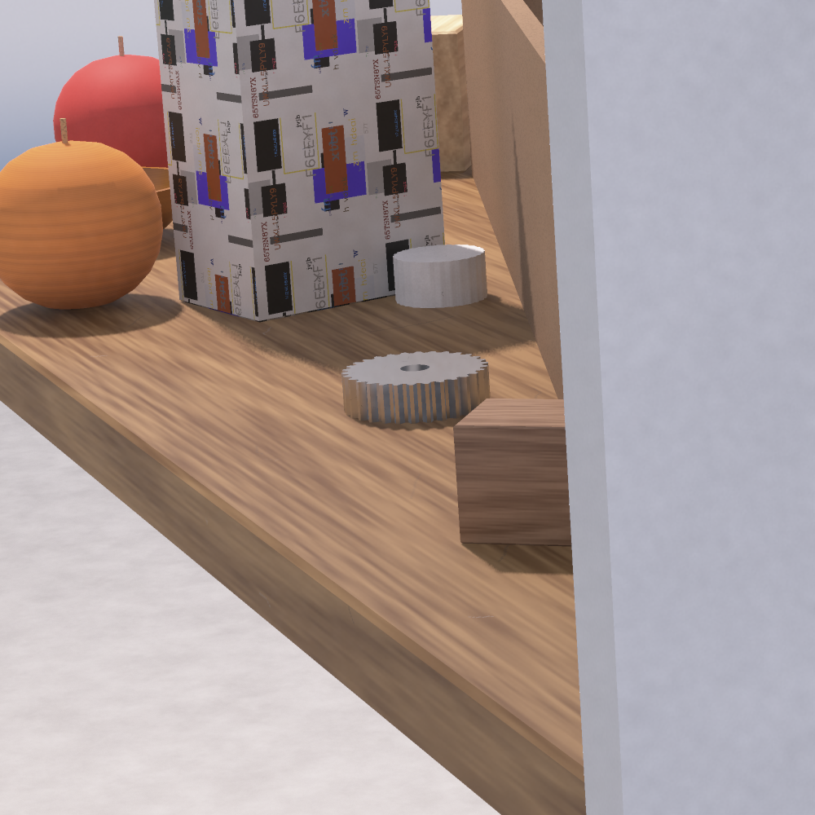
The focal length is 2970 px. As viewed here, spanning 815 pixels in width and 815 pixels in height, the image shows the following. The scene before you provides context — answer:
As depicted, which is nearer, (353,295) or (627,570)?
(627,570)

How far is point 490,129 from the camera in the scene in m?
1.324

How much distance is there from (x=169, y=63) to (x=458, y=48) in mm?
320

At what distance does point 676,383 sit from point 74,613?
3.176 m

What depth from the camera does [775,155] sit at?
0.617 metres

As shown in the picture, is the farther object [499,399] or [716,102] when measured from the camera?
[499,399]

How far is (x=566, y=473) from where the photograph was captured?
2.796ft

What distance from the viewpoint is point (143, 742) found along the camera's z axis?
326.7cm

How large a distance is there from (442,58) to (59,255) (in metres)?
0.360

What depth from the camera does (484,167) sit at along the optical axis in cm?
139.3

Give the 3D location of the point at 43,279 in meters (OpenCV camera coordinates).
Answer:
(-0.149, -0.052, 1.213)

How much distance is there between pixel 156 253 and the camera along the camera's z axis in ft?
4.059

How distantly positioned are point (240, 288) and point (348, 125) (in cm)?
7.9

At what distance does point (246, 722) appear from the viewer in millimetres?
3308

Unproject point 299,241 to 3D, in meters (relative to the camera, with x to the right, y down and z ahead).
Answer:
(-0.043, -0.067, 1.196)

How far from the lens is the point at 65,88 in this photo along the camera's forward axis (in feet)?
4.948

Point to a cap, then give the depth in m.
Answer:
[440, 275], 1.194 m
